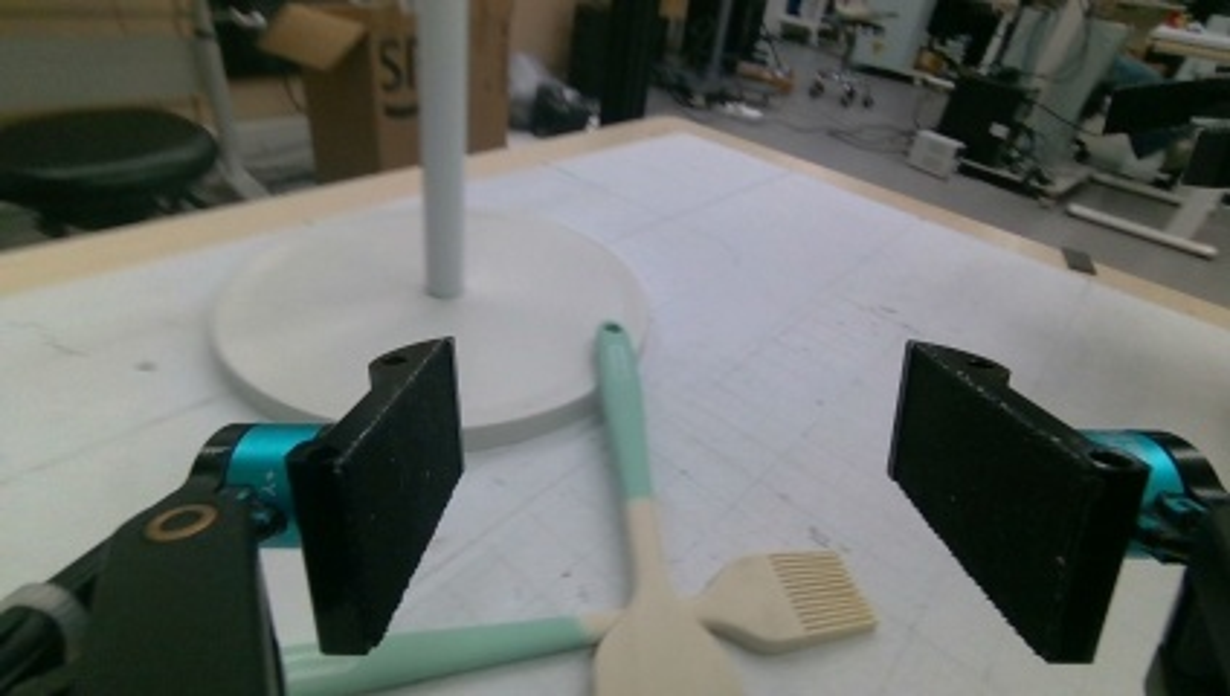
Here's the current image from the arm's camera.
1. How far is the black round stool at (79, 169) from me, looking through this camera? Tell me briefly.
881 mm.
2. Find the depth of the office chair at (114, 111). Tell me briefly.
It's about 1058 mm away.
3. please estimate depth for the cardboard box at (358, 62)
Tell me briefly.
The depth is 1497 mm.
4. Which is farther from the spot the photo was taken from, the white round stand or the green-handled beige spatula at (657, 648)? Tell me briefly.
The white round stand is further away.
